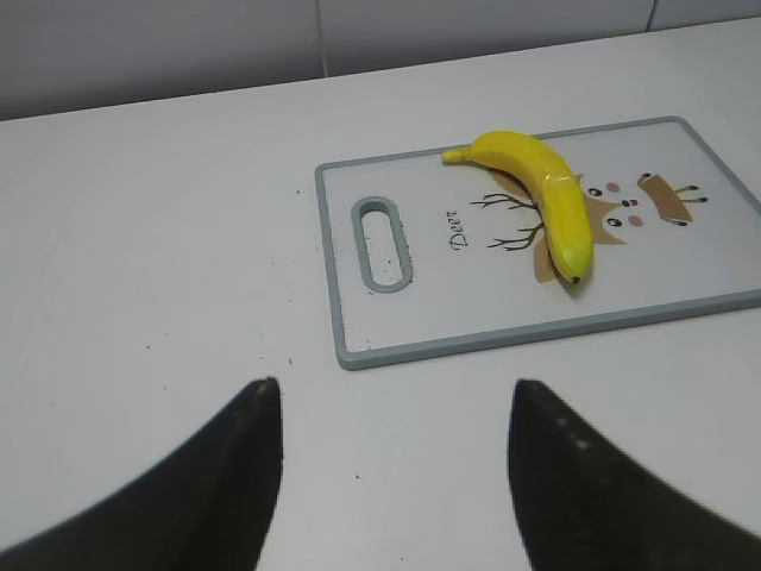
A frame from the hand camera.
**Question:** What's the distance between the gripper's fingertips and the board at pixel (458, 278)? Use centimeters. Tell me briefly.
**Answer:** 34.2cm from the fingertips.

